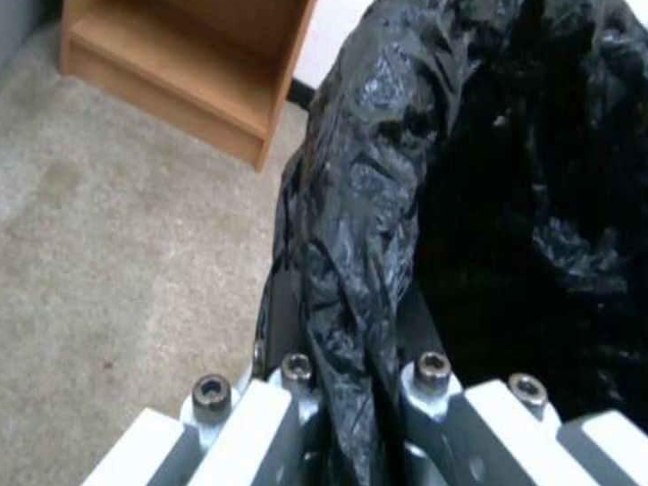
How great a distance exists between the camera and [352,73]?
12.7cm

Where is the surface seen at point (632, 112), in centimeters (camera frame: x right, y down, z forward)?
(12.2, -3.9, 18.1)

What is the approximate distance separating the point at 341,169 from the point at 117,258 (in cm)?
54.5

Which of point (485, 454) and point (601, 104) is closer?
point (485, 454)

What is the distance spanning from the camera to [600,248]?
21.3 cm

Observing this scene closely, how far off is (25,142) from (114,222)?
16.6 cm

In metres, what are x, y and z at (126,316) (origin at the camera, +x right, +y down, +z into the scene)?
(-0.247, 0.069, 0.531)

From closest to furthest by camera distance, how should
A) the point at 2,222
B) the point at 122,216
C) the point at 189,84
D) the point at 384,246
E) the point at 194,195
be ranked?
1. the point at 384,246
2. the point at 2,222
3. the point at 122,216
4. the point at 194,195
5. the point at 189,84

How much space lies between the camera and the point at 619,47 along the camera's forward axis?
0.171 m

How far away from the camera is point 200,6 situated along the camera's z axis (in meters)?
1.004

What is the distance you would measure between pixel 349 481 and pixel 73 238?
0.585 m

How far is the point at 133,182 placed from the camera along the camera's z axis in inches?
26.84

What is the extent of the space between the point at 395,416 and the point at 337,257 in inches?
1.18

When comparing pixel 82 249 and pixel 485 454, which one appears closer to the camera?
pixel 485 454

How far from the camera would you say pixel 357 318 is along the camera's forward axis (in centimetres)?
10.0

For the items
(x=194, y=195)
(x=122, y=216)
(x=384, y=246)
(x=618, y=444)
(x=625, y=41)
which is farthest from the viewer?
(x=194, y=195)

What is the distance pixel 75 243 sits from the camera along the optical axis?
22.05 inches

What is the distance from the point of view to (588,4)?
16.2cm

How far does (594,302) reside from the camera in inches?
8.62

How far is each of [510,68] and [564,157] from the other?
0.051 metres

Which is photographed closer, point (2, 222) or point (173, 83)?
point (2, 222)

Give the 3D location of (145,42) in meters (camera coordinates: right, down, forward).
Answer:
(-0.345, -0.290, 0.833)

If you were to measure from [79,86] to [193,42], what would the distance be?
0.251 metres
